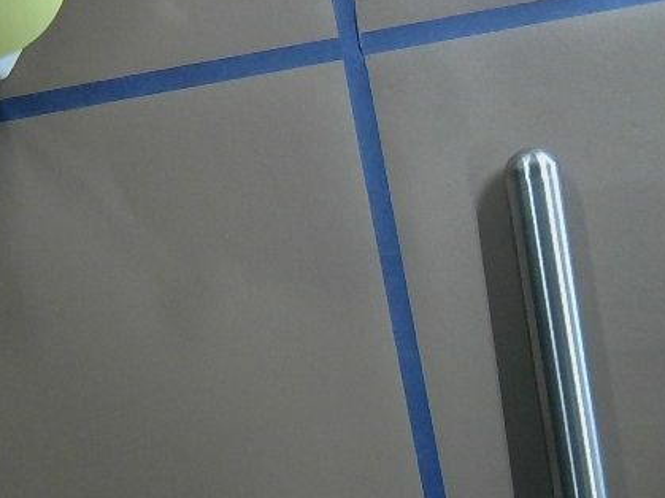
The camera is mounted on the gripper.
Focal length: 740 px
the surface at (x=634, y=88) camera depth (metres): 0.330
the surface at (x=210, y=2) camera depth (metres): 0.326
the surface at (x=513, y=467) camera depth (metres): 0.332
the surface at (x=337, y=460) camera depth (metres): 0.331
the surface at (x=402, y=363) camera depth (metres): 0.331
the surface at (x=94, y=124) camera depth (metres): 0.326
